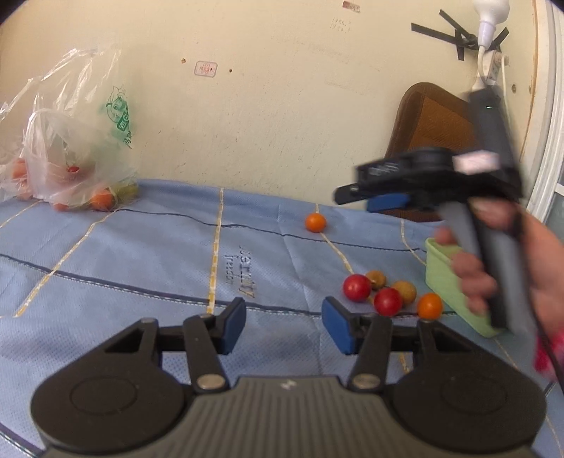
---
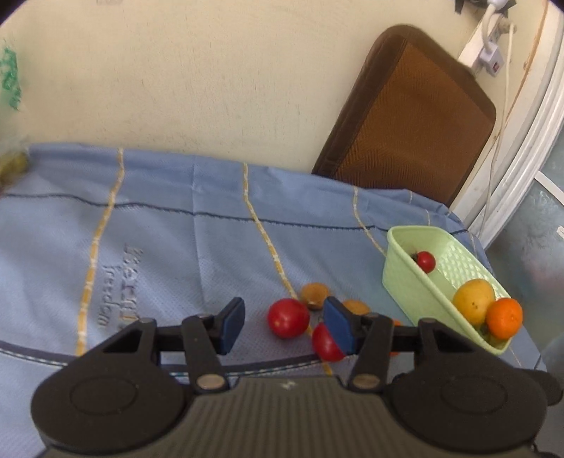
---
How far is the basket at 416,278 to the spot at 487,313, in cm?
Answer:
9.2 cm
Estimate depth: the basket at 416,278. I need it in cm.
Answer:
21.7 cm
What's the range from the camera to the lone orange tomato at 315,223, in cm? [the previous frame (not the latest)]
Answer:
40.5 cm
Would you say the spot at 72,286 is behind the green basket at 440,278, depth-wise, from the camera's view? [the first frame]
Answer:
no
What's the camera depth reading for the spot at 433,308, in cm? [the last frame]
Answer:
20.4 cm
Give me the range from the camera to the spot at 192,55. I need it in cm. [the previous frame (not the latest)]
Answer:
31.0 cm
